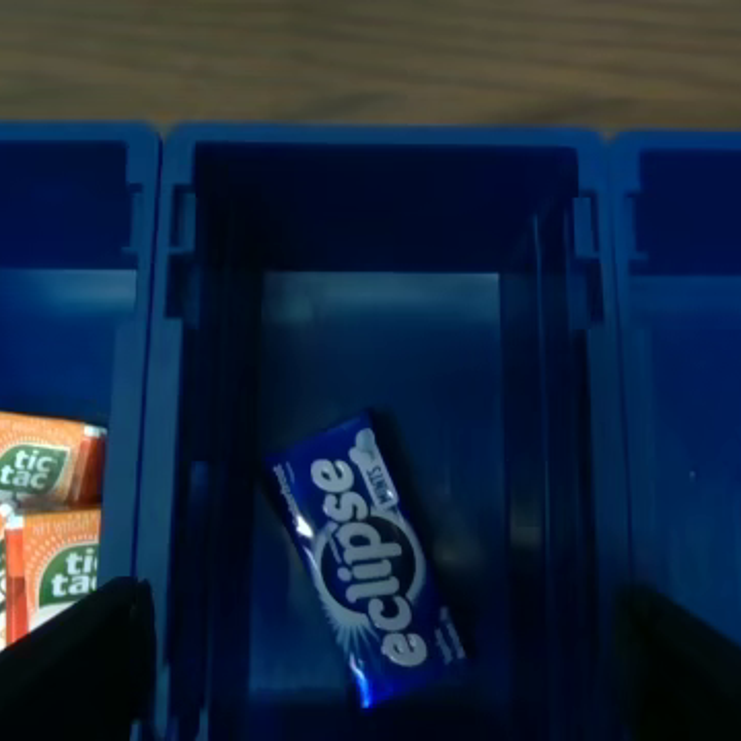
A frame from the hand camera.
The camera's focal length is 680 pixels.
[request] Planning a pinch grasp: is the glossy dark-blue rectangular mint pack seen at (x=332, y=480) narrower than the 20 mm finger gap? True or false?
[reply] false
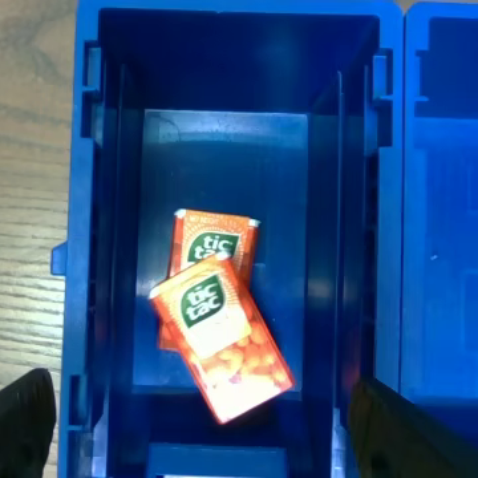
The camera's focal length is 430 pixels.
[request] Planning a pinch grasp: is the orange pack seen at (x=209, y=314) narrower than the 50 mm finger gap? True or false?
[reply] true
